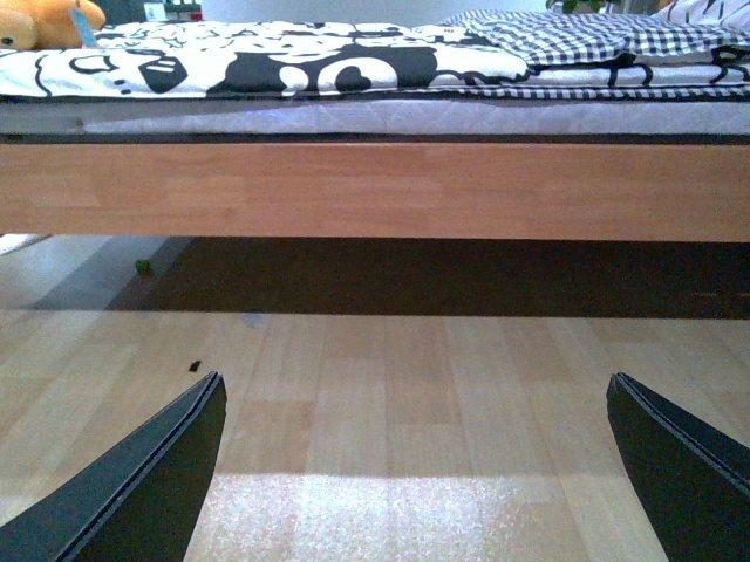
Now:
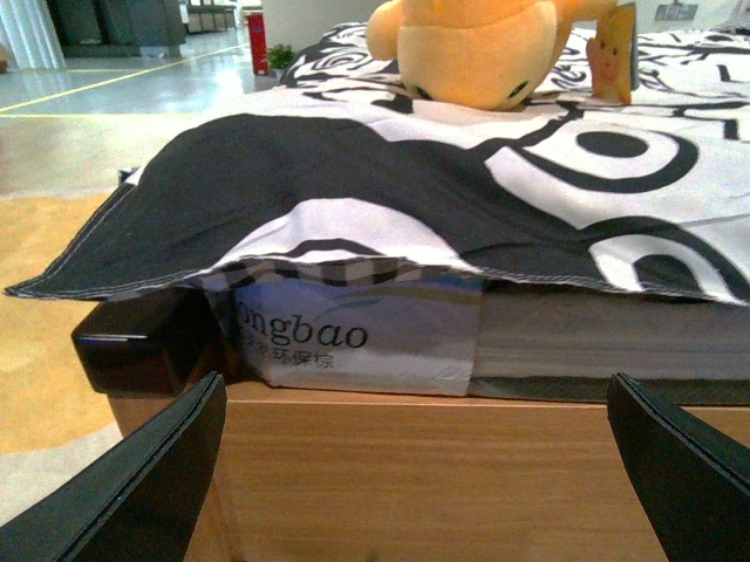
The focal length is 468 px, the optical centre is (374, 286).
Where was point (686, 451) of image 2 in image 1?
on the gripper
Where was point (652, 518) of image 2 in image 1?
on the gripper
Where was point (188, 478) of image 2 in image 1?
on the gripper
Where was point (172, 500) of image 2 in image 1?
on the gripper
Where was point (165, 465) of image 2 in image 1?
on the gripper
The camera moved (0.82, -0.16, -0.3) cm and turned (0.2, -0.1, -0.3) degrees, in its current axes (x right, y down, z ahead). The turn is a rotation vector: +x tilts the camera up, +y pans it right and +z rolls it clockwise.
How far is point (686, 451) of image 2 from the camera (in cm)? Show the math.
In image 1: it moves with the camera, so can't triangulate
Depth ≈ 7.8 cm
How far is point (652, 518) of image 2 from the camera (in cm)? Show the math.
In image 1: it moves with the camera, so can't triangulate
Depth ≈ 8.7 cm
